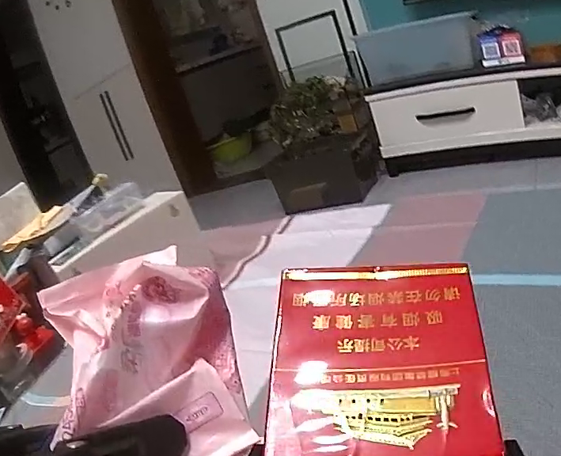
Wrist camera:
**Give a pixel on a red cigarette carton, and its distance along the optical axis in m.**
381,402, 0.11 m

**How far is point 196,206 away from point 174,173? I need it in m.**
0.32 m

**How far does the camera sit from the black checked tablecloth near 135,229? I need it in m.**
black checked tablecloth not found

